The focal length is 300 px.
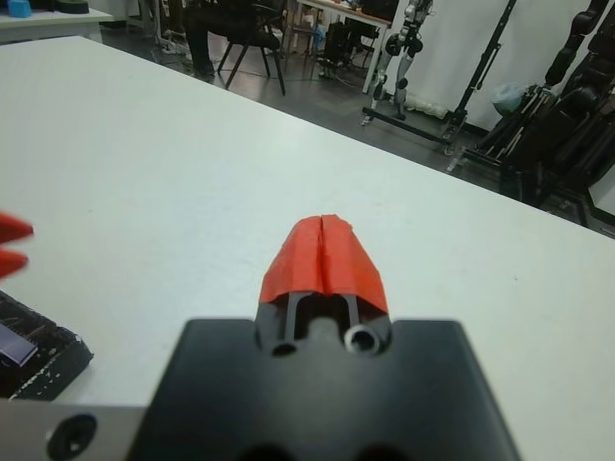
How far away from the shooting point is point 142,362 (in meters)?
0.204

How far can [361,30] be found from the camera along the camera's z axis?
320.1cm

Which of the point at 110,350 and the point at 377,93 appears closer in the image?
the point at 110,350

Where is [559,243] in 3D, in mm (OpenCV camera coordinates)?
(368, 19, 418)

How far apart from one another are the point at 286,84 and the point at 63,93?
2711 millimetres

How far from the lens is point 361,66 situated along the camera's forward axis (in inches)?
141.13

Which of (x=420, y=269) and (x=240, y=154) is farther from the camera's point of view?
(x=240, y=154)

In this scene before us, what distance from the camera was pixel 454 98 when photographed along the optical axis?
268.0cm

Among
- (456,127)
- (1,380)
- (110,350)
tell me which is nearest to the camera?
(1,380)

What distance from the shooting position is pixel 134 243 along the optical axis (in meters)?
0.285

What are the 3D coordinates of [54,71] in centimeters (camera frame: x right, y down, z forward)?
(-45.5, -28.6, 56.0)

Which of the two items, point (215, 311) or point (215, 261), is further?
point (215, 261)

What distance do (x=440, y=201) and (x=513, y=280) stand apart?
157 millimetres

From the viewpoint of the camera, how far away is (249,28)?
7.431ft

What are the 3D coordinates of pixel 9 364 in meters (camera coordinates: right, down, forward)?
(-0.167, 0.075, 0.164)

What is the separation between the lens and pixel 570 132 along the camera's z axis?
1280 millimetres

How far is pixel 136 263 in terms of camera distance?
267mm

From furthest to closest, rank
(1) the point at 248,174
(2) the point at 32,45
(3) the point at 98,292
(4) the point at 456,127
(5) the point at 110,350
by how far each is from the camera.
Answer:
(4) the point at 456,127, (2) the point at 32,45, (1) the point at 248,174, (3) the point at 98,292, (5) the point at 110,350

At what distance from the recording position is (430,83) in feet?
8.966

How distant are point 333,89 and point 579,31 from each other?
220.0 cm

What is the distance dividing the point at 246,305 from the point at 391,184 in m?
0.307

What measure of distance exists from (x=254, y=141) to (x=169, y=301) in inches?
12.38

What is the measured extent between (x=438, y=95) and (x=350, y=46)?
3.966 ft
